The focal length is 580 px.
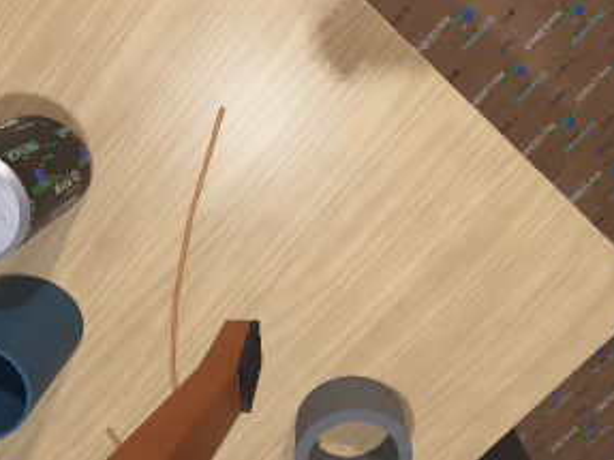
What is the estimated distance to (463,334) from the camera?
19.83 inches

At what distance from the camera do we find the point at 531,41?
114.8cm

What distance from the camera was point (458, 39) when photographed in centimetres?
114.9

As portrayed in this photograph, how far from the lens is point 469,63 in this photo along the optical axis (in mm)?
1164

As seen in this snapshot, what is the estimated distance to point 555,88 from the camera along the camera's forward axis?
1179 millimetres

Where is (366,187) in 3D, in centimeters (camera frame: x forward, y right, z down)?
(45.9, 4.8, -3.4)

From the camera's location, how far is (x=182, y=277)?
48.6cm

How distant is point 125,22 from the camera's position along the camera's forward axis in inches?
16.56

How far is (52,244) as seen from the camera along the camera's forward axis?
1.565 ft

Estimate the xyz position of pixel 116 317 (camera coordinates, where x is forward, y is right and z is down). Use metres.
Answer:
(0.498, -0.155, 0.072)

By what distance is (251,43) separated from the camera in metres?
0.424
